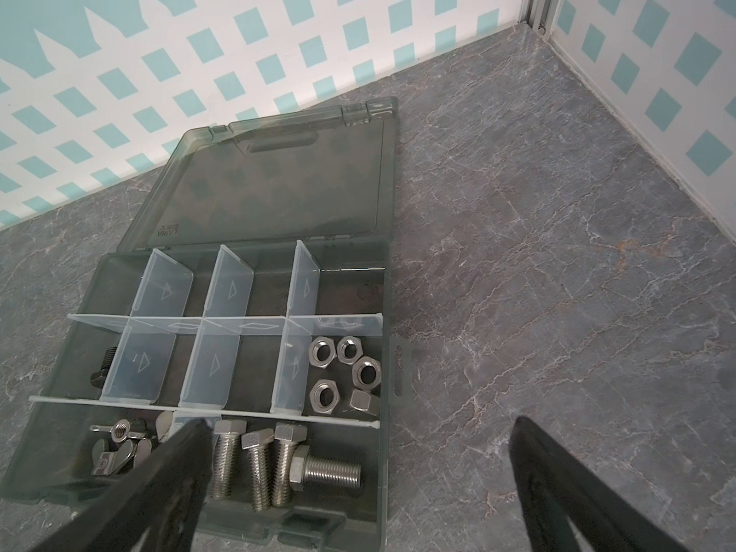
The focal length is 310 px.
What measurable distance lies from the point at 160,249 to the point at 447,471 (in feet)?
1.012

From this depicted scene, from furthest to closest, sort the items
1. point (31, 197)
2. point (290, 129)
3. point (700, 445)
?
point (31, 197), point (290, 129), point (700, 445)

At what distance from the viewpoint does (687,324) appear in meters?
0.233

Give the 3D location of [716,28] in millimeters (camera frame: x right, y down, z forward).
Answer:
(284, -189, 252)

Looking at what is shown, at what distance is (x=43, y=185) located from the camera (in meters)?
0.448

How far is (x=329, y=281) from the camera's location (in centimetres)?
29.9

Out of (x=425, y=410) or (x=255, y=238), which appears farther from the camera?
(x=255, y=238)

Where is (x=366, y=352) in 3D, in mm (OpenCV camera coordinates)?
(-2, 60, 265)

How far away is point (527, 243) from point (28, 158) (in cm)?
64.1

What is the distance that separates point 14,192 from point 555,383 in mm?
727

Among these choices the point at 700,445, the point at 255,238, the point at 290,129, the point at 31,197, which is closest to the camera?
the point at 700,445

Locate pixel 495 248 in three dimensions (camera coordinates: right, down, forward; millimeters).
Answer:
(115, -24, 283)

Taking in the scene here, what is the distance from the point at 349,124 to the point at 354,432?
1.042 feet

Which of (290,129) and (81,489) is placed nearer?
(81,489)

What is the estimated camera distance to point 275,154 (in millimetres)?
383

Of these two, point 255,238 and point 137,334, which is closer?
point 137,334

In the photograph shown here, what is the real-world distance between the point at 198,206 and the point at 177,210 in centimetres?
2.7

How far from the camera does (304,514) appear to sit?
0.719ft

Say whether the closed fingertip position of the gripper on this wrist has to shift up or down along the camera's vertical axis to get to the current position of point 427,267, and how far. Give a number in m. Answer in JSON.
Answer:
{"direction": "up", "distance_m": 0.055}

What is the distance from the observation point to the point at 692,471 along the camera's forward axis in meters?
0.203

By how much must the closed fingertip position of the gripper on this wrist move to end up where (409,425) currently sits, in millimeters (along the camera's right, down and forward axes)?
(35, 60, 146)

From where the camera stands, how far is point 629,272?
0.254 m

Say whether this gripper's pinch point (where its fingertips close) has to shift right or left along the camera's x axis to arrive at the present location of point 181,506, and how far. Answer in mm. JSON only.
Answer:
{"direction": "left", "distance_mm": 45}

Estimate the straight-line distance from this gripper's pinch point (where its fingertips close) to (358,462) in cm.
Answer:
16.4

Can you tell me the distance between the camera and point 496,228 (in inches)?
11.44

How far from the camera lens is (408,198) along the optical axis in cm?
32.3

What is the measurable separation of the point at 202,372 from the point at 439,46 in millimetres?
483
